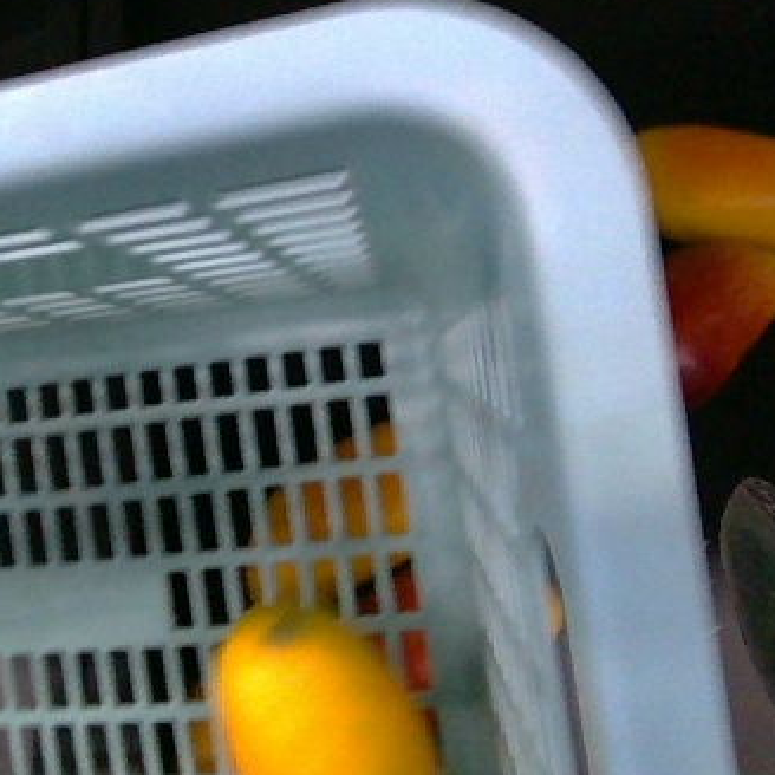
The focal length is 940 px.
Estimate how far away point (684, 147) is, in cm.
48.9
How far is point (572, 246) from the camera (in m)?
0.134
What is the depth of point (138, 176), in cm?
16.3
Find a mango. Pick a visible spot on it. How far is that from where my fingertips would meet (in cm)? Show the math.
Where the fingertips would meet: at (332, 508), depth ≈ 10.0 cm
Mango: at (329, 747), depth ≈ 29.2 cm
Forward = object depth − fingertip depth = 29.2 − 10.0 = 19.2 cm
Right of the fingertips ≈ 1.4 cm
Down from the fingertips ≈ 11.8 cm
Straight-line distance = √(forward² + right² + down²) = √(19.2² + 1.4² + 11.8²) = 22.6 cm
